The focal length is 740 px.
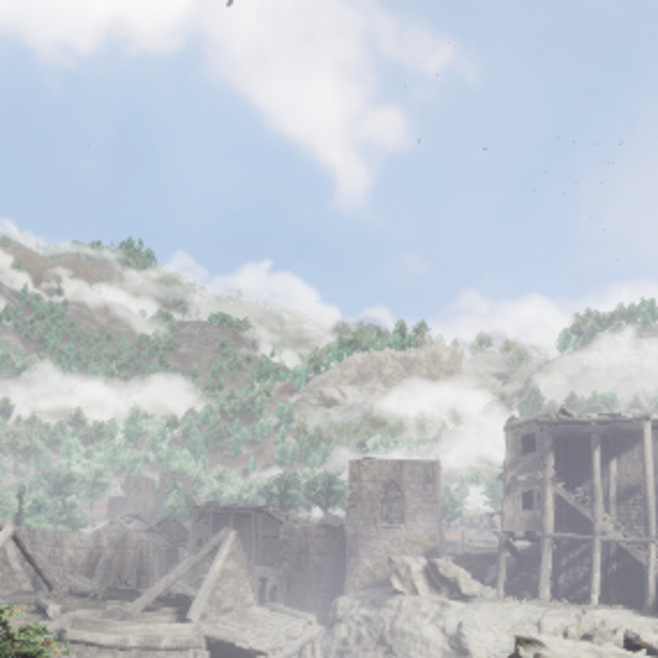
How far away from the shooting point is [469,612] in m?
29.5

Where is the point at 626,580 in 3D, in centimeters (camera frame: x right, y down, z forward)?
(1380, 1199, 3293)

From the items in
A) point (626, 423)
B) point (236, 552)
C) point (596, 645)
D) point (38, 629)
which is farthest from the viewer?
point (626, 423)

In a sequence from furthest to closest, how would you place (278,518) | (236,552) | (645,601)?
(278,518)
(645,601)
(236,552)

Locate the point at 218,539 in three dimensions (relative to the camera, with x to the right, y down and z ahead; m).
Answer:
(-4.22, 8.26, 27.10)

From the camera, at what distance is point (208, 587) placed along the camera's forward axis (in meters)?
24.1

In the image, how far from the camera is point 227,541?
87.4 feet

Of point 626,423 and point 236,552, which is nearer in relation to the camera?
point 236,552

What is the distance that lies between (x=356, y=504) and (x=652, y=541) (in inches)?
844

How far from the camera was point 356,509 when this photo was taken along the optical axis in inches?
1898

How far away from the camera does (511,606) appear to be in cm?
3078

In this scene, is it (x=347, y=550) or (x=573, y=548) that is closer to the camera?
(x=573, y=548)

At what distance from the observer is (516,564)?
118 ft

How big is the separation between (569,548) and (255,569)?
37.7 metres

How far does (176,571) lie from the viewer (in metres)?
26.1

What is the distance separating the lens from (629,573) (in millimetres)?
32986

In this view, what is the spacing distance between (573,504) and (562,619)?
20.3 feet

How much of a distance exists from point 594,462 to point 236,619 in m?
17.9

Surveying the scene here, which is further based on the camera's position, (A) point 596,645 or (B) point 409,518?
(B) point 409,518

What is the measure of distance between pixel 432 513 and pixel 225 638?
1058 inches

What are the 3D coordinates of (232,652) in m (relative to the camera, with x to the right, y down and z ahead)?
(-3.58, 12.16, 25.69)

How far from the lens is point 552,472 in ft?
114

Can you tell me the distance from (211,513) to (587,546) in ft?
156
